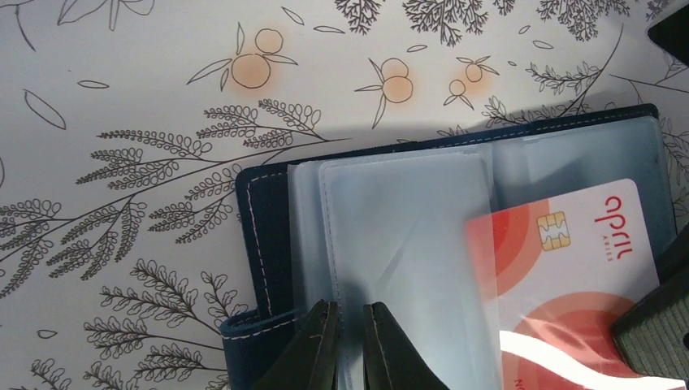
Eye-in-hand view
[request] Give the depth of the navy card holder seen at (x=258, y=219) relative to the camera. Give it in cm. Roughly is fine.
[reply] 10 cm from the camera.
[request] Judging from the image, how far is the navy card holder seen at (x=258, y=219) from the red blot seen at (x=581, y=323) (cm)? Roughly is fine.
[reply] 11 cm or so.
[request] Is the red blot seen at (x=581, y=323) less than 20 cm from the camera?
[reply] Yes.
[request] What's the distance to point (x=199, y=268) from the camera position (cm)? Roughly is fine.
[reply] It's roughly 10 cm from the lens.
